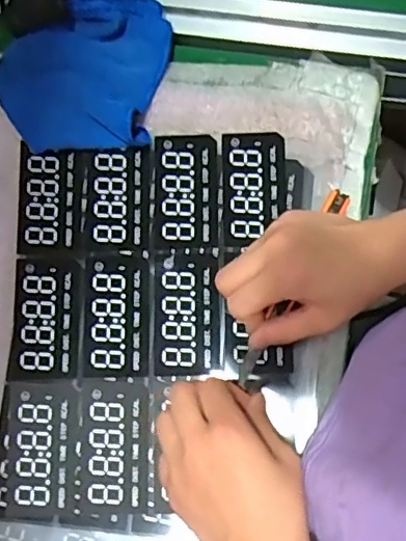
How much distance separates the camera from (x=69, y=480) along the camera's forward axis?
41.0cm

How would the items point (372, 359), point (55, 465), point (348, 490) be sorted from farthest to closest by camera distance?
point (55, 465)
point (372, 359)
point (348, 490)

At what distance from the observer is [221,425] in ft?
1.105

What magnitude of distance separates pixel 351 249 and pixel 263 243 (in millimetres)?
57

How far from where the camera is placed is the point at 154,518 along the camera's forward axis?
0.398m

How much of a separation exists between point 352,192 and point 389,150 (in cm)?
73.0

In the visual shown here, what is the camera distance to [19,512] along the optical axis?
1.337 ft

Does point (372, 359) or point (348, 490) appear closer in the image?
point (348, 490)

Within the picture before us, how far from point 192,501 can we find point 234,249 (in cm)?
18.3

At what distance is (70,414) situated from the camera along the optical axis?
420 millimetres

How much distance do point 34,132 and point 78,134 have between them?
3.2cm

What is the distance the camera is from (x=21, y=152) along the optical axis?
0.467 meters

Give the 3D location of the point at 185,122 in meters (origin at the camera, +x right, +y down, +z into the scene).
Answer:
(-0.013, -0.116, 0.463)

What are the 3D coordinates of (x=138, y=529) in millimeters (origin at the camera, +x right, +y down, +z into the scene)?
(-45, 180, 398)

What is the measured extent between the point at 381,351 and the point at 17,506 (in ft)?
0.898

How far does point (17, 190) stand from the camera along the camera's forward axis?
1.513 ft

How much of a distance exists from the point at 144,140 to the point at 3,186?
0.115 meters

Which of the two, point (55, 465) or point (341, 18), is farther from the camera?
point (341, 18)

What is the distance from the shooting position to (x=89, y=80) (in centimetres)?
43.8

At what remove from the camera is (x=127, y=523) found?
0.400 m

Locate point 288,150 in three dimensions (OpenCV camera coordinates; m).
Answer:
(0.067, -0.094, 0.455)

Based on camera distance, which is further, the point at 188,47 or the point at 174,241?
the point at 188,47

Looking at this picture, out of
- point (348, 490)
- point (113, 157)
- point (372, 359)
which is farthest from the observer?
point (113, 157)
